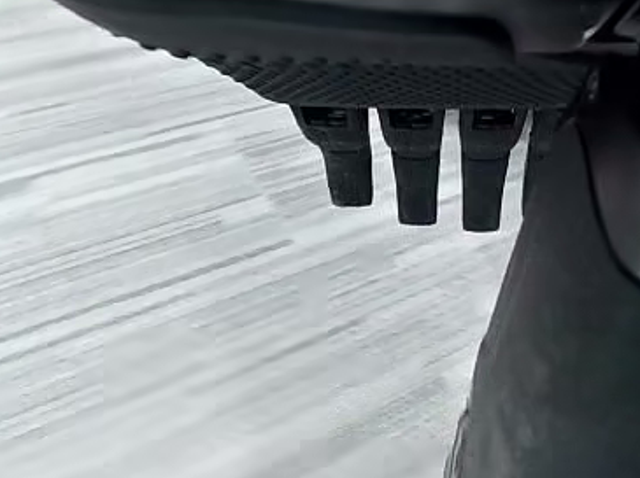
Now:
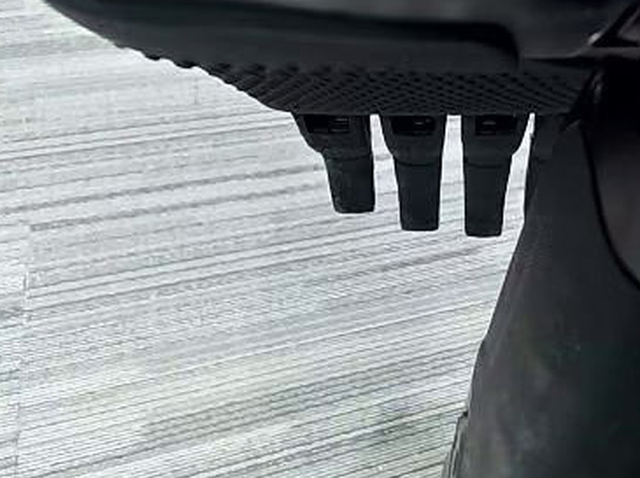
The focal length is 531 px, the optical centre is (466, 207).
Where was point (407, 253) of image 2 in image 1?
[318, 323]
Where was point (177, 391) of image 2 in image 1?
out of view
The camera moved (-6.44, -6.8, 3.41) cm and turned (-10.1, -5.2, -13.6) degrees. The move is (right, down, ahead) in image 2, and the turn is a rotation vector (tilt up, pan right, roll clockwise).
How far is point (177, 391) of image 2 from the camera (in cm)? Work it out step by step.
In image 1: out of view, so can't triangulate
Depth ≈ 53.3 cm
